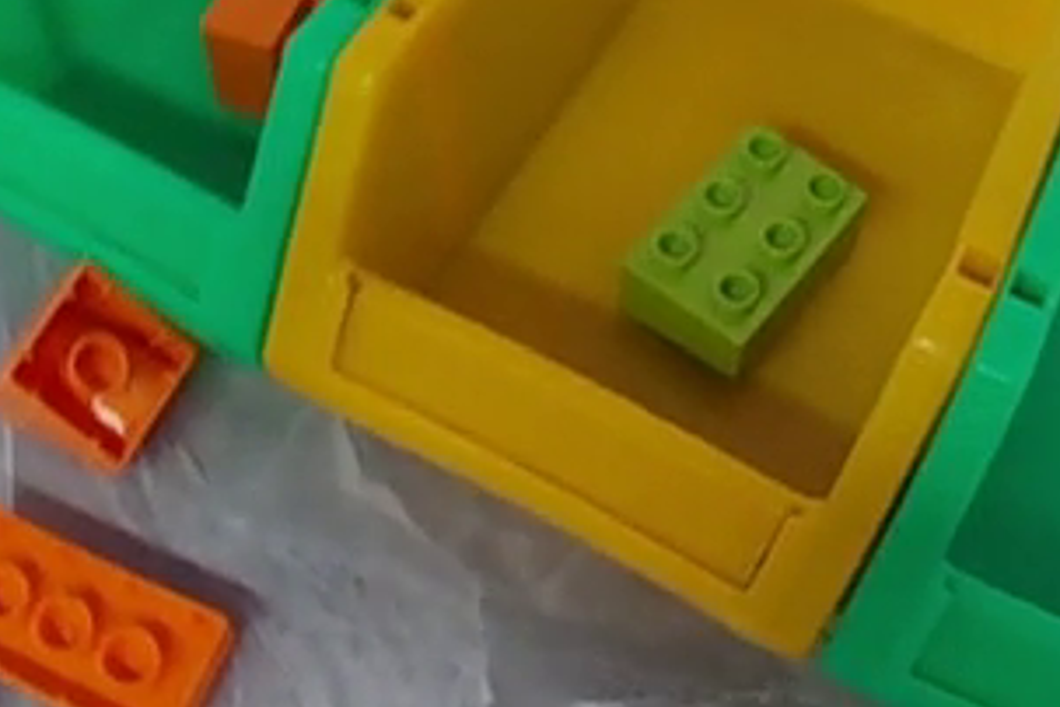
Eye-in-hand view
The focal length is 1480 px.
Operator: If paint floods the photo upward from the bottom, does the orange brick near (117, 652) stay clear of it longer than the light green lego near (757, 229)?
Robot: No.
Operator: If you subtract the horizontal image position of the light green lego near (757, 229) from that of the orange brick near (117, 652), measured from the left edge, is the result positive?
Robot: No.
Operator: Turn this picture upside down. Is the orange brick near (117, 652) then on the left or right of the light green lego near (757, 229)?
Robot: Right.
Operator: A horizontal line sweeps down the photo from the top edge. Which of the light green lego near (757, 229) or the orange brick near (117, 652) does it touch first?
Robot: The light green lego.
